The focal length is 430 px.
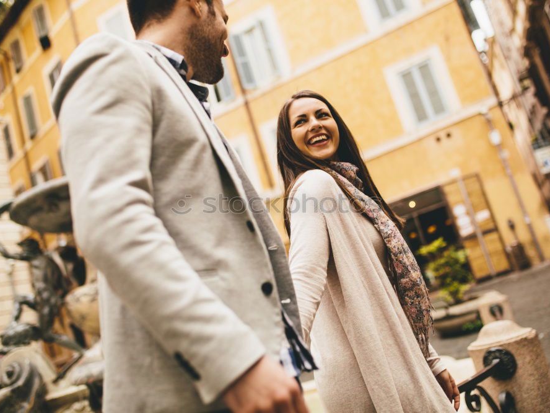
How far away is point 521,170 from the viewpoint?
11.5 m

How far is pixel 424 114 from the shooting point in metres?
12.3

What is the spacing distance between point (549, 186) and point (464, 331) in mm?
26361

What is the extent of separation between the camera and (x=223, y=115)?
1436 cm

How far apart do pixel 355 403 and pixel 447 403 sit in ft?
1.05

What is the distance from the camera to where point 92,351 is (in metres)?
4.08

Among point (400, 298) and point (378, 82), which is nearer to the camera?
point (400, 298)

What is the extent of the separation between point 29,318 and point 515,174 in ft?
41.7

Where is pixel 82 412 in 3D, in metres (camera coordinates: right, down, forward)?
(-2.07, 2.21, 4.66)

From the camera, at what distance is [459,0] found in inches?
489

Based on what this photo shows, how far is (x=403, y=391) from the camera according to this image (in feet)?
4.65

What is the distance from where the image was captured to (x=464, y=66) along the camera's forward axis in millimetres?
11868

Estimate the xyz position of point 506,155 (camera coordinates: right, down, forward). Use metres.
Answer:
(6.20, -1.35, 11.57)

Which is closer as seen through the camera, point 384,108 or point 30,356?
point 30,356

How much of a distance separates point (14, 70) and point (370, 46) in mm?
16021

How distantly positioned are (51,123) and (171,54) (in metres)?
18.9

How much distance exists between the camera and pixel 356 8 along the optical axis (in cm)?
1291

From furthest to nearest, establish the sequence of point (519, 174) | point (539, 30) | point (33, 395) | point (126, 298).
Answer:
1. point (539, 30)
2. point (519, 174)
3. point (33, 395)
4. point (126, 298)

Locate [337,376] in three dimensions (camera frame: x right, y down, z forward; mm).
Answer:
(212, 577, 1477)

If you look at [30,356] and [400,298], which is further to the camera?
[30,356]

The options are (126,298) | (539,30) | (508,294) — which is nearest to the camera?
(126,298)

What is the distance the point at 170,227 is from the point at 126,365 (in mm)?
278

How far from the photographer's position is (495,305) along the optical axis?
440 centimetres
